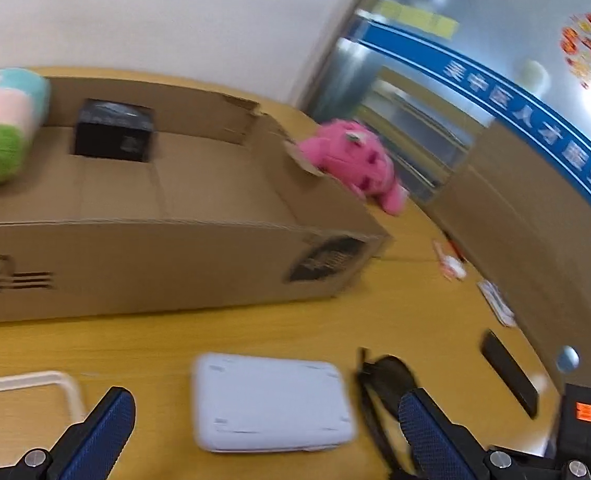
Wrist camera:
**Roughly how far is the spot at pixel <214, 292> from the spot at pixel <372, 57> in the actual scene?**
104.9 centimeters.

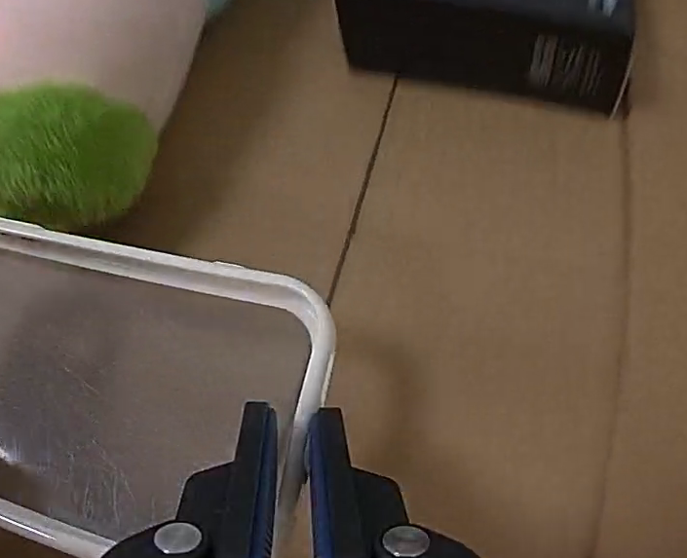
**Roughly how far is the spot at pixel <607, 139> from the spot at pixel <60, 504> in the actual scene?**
19.9 centimeters.

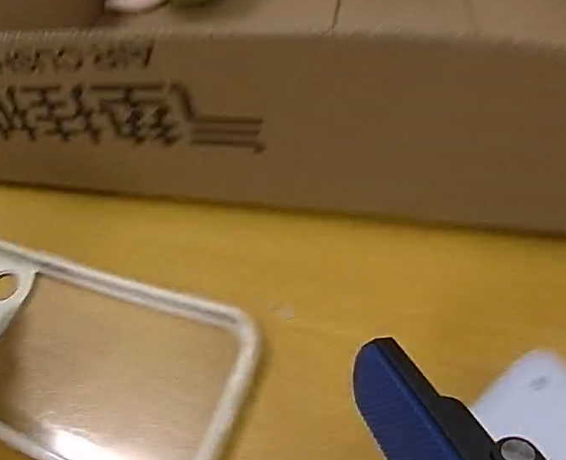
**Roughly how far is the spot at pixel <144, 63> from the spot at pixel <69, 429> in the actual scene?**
13.0 centimeters.

